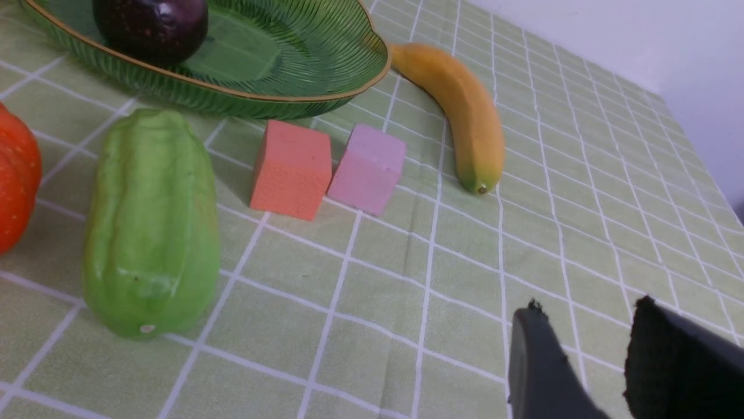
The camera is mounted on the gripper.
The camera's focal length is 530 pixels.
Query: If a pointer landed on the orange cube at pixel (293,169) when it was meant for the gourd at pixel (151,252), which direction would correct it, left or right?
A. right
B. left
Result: B. left
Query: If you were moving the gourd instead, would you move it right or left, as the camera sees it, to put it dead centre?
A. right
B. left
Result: A. right
